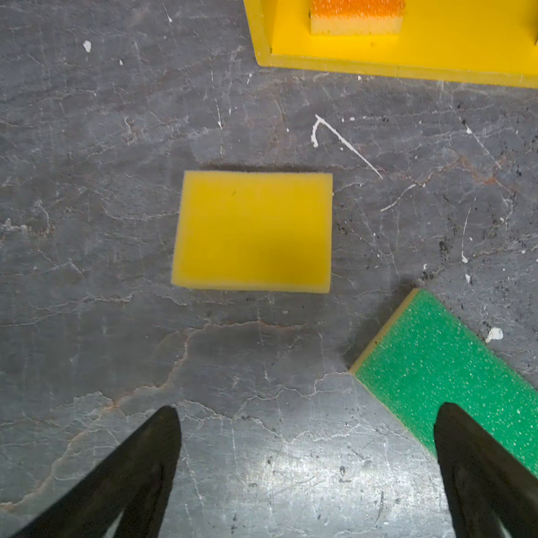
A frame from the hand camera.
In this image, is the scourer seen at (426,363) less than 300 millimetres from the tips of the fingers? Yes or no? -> Yes
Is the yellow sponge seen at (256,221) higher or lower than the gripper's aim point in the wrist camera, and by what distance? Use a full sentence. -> For the arm to point straight at the yellow sponge seen at (256,221), its up/down shift in the gripper's own frame is 21 millimetres up.
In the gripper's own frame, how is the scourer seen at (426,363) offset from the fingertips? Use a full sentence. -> The fingertips will meet the scourer seen at (426,363) after a gripper-frame move of 74 millimetres to the right, 49 millimetres down and 74 millimetres forward.
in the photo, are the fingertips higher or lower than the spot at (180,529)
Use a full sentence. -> The fingertips are higher in the photo.
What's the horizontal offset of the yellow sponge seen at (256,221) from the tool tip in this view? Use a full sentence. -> Taken left-right from the claw, the yellow sponge seen at (256,221) is located 30 millimetres to the left.
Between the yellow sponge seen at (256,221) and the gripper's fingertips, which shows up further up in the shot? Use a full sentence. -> In the shot, the yellow sponge seen at (256,221) appears further up.
